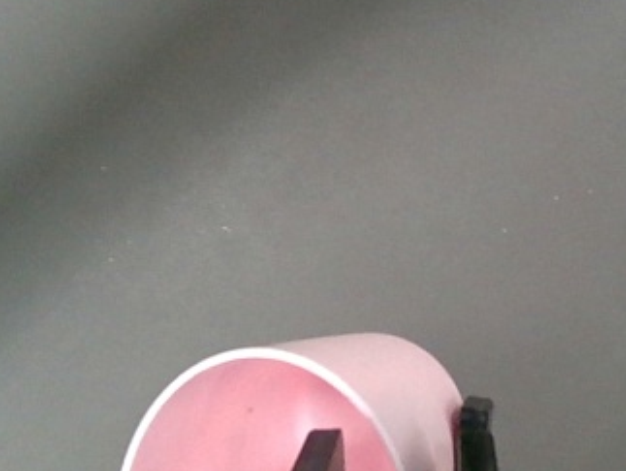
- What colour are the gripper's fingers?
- Black
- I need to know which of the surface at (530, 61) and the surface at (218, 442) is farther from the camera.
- the surface at (530, 61)
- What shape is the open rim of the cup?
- Round
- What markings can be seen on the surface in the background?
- It is mostly plain, with a few tiny pale specks scattered on it.
